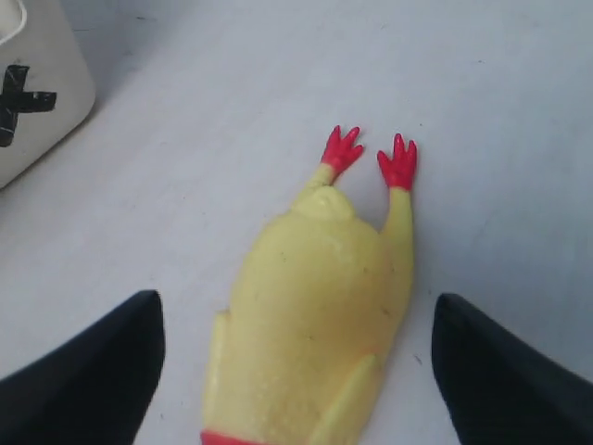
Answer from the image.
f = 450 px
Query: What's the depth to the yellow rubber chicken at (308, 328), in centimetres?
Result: 19.2 centimeters
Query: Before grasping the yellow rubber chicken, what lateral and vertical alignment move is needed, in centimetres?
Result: 0.4 centimeters right and 4.5 centimeters down
